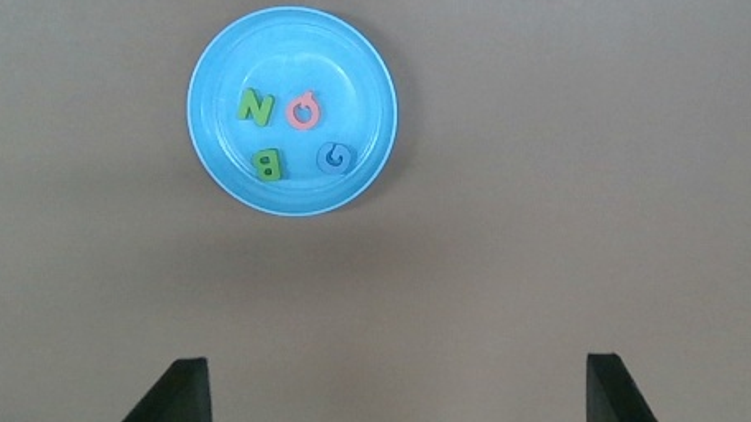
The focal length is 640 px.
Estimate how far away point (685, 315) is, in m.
0.647
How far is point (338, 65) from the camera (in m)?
0.612
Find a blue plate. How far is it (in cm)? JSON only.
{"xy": [292, 94], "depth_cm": 61.7}
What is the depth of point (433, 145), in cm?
62.7
